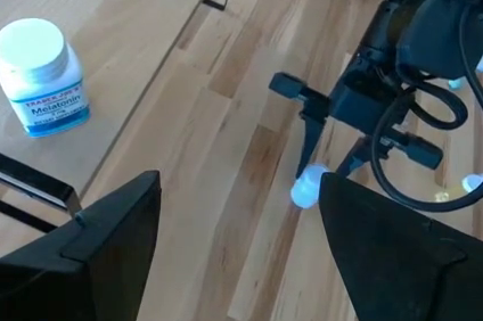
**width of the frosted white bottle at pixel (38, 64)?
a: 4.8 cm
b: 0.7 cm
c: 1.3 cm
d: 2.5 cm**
a

